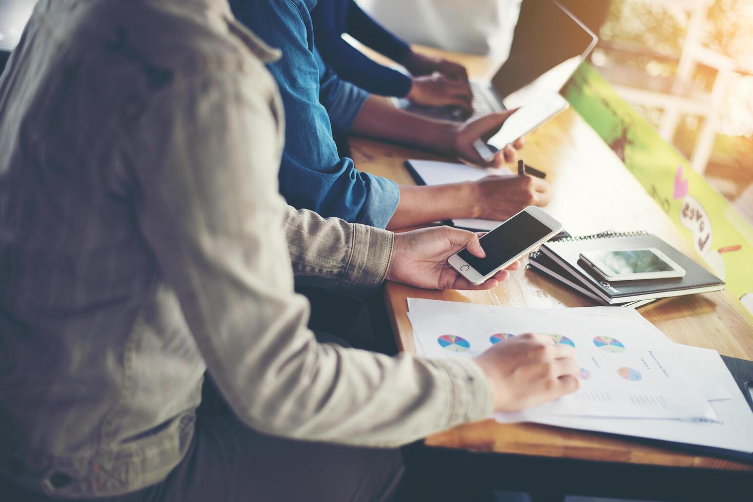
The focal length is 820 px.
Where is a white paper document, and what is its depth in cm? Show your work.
Pixel: (598, 350)
Endpoints: (408, 314), (706, 399)
Size in the image = √((706 − 408)² + (399 − 314)²) = 310 px
True size ≈ 29.0 cm
Distance from the camera = focal length × true size / size in the image = 820 × 29.0 / 310 = 76.7 cm
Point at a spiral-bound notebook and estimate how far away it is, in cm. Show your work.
Pixel: (621, 289)
Endpoints: (531, 254), (724, 283)
Size in the image = √((724 − 531)² + (283 − 254)²) = 195 px
True size ≈ 21.2 cm
Distance from the camera = focal length × true size / size in the image = 820 × 21.2 / 195 = 89.1 cm
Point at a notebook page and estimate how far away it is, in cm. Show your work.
Pixel: (457, 176)
Endpoints: (411, 160), (501, 221)
Size in the image = √((501 − 411)² + (221 − 160)²) = 109 px
True size ≈ 14.4 cm
Distance from the camera = focal length × true size / size in the image = 820 × 14.4 / 109 = 108.3 cm
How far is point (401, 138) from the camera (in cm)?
114.2
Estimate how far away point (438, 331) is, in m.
0.77
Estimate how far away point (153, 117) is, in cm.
56.0
